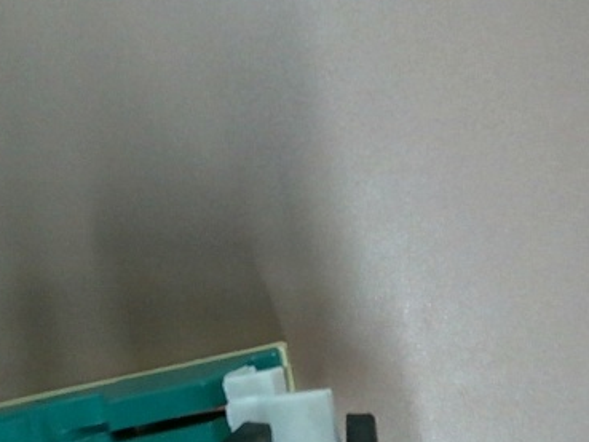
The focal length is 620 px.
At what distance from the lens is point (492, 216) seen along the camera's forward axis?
0.704 ft

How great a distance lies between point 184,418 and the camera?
16.8 cm

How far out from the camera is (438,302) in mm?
212

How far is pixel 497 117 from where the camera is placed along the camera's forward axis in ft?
0.715

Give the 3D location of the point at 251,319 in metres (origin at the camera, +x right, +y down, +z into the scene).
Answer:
(-0.015, 0.034, 0.213)

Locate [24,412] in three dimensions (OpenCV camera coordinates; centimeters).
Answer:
(-7.7, 5.5, 18.0)

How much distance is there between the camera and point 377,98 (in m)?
0.220

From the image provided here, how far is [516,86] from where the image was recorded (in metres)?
0.219

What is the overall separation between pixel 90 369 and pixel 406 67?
5.97 inches

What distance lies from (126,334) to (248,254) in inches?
1.93

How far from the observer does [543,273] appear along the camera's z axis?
0.212 metres

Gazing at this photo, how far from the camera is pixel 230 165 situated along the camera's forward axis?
218 mm

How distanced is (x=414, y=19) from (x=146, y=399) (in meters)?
0.156

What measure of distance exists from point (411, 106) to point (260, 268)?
7.8cm

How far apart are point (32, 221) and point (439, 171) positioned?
0.142m

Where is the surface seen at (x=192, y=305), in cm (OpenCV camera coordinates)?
(-3.5, 2.9, 21.4)

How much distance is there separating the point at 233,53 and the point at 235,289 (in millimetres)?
83

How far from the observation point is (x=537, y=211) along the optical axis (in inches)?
8.45
